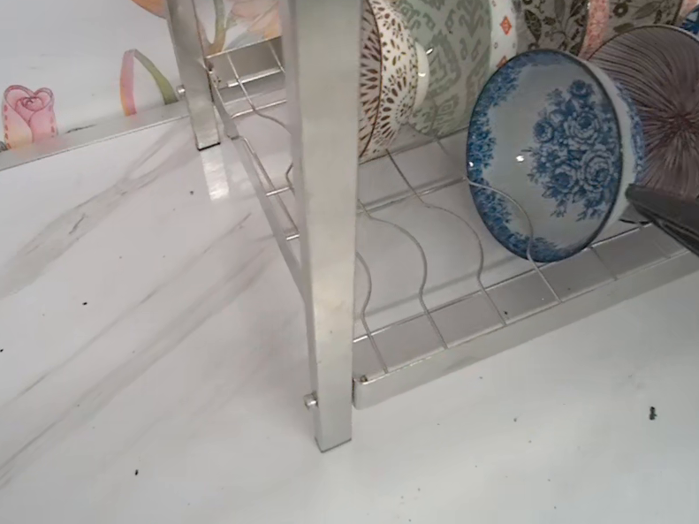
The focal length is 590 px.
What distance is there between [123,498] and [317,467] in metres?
0.114

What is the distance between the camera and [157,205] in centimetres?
45.9

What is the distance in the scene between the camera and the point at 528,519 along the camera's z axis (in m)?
0.336

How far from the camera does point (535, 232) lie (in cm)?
39.9

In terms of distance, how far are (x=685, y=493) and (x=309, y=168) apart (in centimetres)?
29.2

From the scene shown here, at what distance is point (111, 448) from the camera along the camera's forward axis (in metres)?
0.351

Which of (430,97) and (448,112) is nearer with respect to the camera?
(448,112)

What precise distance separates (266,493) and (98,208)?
25.3cm

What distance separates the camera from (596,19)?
413 mm

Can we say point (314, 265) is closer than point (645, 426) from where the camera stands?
Yes

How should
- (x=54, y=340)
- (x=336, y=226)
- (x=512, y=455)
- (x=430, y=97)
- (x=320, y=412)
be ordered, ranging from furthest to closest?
(x=430, y=97) → (x=54, y=340) → (x=512, y=455) → (x=320, y=412) → (x=336, y=226)

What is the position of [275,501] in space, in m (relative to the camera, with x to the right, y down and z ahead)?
(-0.044, 0.127, 0.337)

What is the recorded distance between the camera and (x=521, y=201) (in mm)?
417

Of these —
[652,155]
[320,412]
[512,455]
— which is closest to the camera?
[320,412]

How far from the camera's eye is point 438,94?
457mm

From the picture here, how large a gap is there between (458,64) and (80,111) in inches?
13.30

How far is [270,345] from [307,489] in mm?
92

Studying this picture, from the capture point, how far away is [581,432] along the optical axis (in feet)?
1.192

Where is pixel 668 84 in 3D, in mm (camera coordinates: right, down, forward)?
(198, -104, 395)

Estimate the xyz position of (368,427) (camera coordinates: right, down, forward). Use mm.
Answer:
(9, 93, 363)

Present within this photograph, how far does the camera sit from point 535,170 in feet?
1.374

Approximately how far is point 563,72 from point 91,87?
39.2cm

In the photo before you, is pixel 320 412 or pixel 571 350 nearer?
pixel 320 412
